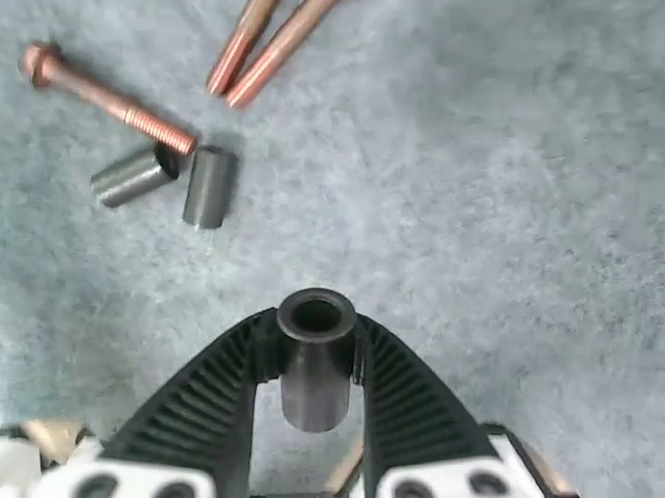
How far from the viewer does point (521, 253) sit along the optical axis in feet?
0.73

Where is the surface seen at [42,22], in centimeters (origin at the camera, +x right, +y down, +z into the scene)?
(-12.7, -9.6, 19.8)

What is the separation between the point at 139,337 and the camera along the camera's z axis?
24.9cm

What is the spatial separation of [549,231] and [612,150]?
0.142ft

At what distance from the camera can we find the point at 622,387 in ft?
0.80

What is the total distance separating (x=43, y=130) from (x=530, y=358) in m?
0.26

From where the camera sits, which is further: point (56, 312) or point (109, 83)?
point (56, 312)

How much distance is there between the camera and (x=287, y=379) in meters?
0.12

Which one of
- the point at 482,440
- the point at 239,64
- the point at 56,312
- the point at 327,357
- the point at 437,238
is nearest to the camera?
the point at 482,440

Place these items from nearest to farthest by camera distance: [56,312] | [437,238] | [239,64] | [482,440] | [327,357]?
1. [482,440]
2. [327,357]
3. [239,64]
4. [437,238]
5. [56,312]

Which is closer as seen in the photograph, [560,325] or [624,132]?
[624,132]

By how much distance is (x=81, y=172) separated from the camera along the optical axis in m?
0.22

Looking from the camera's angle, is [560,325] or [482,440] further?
[560,325]

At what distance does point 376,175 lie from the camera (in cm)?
21.4

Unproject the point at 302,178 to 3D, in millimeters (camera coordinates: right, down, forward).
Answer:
(-18, -33, 216)

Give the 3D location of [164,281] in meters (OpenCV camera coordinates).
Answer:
(-0.090, 0.016, 0.237)

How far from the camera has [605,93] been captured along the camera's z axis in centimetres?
19.8

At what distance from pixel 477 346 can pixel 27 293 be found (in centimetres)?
23.4

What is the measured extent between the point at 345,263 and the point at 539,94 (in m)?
0.11

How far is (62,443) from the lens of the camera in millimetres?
273

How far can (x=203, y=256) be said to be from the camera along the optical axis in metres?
0.23

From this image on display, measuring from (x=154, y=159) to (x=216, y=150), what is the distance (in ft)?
0.09

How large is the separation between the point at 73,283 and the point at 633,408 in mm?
299
